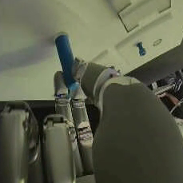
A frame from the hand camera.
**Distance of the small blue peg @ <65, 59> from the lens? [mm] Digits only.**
126

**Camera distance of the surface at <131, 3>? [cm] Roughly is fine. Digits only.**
10

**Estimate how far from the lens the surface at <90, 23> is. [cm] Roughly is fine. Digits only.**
13

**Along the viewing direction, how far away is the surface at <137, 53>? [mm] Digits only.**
230

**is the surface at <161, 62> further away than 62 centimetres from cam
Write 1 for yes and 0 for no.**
0

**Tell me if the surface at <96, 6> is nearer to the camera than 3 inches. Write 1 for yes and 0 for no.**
0

